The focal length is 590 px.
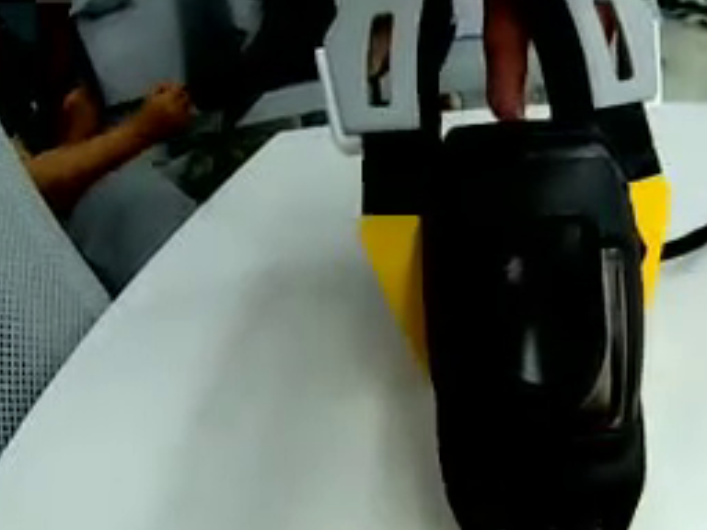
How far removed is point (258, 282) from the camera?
0.875 ft

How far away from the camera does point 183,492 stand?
16.4 centimetres

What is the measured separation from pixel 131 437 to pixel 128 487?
0.023 metres

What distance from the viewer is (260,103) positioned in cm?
103.6

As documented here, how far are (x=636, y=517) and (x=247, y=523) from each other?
10.3 cm

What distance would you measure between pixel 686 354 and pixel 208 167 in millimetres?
1062

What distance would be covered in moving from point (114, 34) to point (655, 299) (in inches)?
51.69

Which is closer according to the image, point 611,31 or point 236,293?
point 611,31

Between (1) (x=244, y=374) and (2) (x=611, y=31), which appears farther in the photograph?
(1) (x=244, y=374)

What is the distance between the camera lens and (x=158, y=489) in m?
0.167

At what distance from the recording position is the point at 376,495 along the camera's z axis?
5.91 inches

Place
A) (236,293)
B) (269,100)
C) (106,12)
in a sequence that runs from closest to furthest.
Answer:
(236,293), (269,100), (106,12)

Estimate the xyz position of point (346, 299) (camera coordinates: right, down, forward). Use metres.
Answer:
(-0.003, 0.014, 0.243)

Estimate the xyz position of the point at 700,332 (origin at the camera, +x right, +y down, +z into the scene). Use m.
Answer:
(0.117, 0.024, 0.173)

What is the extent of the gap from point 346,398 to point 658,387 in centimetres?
9.9

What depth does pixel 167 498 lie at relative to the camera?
0.537ft

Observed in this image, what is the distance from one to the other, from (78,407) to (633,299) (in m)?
0.204

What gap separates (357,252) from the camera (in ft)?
0.908

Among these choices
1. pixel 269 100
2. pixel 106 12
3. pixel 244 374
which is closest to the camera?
pixel 244 374

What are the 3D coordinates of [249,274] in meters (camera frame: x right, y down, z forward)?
(-0.050, 0.004, 0.276)

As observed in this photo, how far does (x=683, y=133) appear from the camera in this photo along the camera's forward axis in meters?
0.345

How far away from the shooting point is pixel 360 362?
0.203 meters

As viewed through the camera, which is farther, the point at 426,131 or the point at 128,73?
the point at 128,73
